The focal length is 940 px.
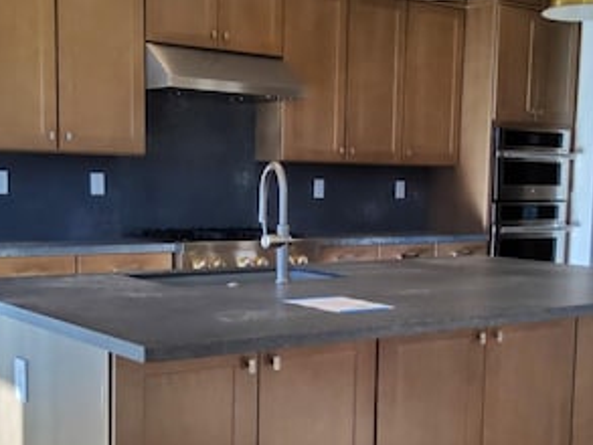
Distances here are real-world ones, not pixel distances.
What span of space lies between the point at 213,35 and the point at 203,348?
3.34 metres

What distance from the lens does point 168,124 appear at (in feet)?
17.3

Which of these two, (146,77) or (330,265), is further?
(146,77)

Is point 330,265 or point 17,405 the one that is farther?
point 330,265

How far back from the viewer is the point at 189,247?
4.71 metres

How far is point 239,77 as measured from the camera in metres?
5.02

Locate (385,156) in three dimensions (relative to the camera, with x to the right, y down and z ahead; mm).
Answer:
(556, -405, 5851)

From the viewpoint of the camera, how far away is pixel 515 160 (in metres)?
6.00

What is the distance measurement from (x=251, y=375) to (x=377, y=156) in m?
3.65

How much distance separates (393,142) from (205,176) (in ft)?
4.08

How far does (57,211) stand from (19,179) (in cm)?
26

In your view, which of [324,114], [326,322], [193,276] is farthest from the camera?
[324,114]

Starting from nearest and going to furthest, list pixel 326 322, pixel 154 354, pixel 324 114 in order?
pixel 154 354 → pixel 326 322 → pixel 324 114

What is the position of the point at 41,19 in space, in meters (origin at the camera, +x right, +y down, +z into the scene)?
(-1.21, -0.96, 4.56)

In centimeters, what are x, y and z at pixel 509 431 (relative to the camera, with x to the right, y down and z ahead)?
(68, 67, 292)

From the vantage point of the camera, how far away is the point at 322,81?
5.58 m

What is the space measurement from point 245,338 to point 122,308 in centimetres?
44

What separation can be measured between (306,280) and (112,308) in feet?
3.05

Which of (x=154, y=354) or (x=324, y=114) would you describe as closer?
(x=154, y=354)

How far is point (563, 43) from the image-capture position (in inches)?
245

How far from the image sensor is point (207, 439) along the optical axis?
225cm

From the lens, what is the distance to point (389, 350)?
2.60 meters

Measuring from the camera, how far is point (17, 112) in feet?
14.8
